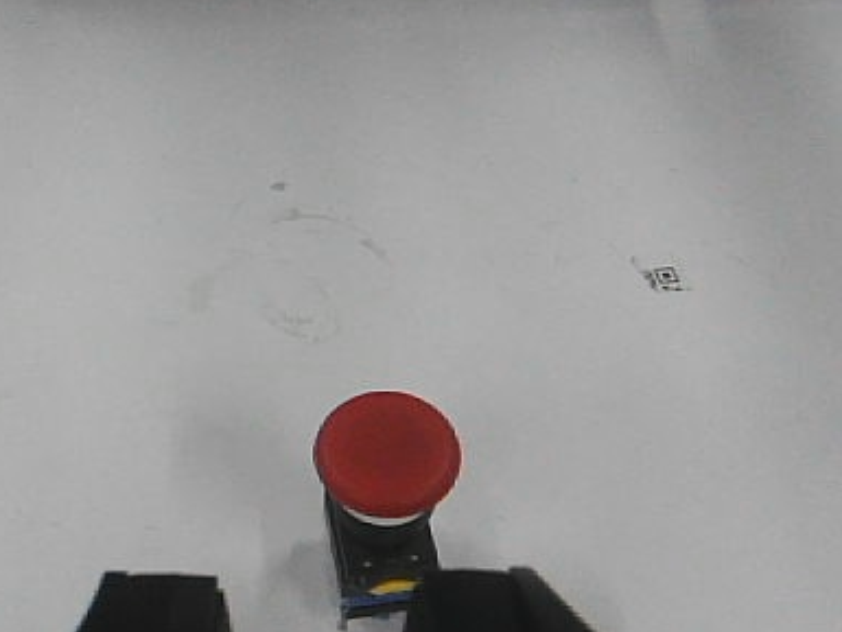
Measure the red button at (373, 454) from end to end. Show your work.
Physical span ≈ 3.8 cm
Edge pixels: (316, 454), (460, 454)
Span in the image = 460 - 316 = 144 px
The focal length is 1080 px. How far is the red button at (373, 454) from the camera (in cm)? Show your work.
Distance = focal length · physical span / span in the image = 1080 · 3.8 / 144 = 28.5 cm
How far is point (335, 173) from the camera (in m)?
0.456
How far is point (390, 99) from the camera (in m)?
0.486
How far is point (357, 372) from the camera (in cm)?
39.2
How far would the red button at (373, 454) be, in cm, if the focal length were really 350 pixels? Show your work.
Distance = focal length · physical span / span in the image = 350 · 3.8 / 144 = 9.2 cm
